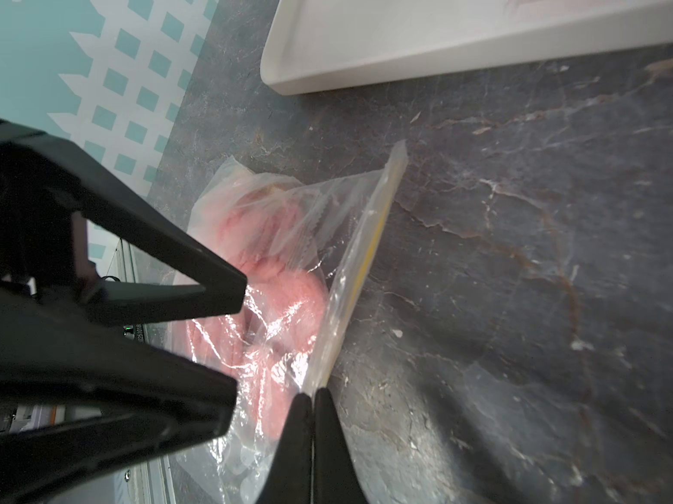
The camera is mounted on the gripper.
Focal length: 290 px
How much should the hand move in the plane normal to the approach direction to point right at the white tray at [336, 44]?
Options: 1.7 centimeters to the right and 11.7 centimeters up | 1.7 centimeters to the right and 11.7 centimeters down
1.7 centimeters to the right and 11.7 centimeters up
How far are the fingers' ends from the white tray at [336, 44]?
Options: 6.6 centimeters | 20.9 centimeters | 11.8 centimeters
20.9 centimeters
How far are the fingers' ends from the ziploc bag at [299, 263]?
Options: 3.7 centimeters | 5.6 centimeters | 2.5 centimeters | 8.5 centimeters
8.5 centimeters
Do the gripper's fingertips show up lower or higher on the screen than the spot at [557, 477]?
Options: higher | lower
higher
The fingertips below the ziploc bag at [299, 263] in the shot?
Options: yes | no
yes
